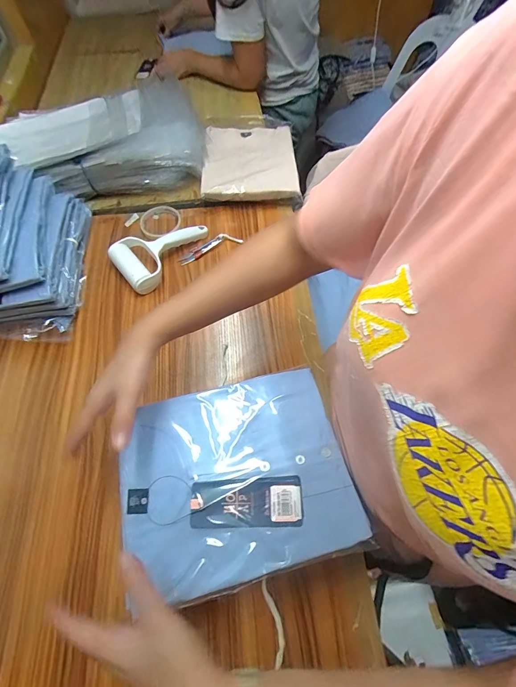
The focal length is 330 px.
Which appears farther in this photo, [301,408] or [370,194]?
[301,408]

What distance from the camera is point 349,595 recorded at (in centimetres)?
40.2

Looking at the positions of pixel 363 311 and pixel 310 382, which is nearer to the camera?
pixel 363 311

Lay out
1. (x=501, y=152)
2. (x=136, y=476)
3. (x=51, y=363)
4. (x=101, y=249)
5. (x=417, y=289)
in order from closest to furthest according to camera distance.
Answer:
(x=501, y=152) < (x=417, y=289) < (x=136, y=476) < (x=51, y=363) < (x=101, y=249)

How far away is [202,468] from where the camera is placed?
1.227 ft

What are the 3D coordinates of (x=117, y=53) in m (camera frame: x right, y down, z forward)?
(-0.466, -0.965, 1.101)

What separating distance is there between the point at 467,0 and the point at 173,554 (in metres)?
2.076

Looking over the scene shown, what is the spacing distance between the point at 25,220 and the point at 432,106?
609 mm

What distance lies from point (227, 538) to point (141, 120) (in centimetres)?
79.5

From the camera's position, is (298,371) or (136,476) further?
(298,371)

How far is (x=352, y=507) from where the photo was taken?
14.35 inches

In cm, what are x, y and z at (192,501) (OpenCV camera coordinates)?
(-7.1, 17.1, 35.9)

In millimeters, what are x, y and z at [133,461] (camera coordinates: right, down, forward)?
(-146, 137, 386)

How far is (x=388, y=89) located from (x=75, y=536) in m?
2.172

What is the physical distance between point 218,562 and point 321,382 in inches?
11.80

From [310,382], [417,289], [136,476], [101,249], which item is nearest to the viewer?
[417,289]

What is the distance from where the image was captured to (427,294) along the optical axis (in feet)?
0.679

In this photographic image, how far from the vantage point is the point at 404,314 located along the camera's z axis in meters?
0.221

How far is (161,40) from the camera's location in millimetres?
1062

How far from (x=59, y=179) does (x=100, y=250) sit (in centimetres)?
16.2

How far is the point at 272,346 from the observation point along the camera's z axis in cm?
57.5

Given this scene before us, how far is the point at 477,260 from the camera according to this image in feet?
0.592

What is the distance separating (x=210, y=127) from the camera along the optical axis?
32.49 inches
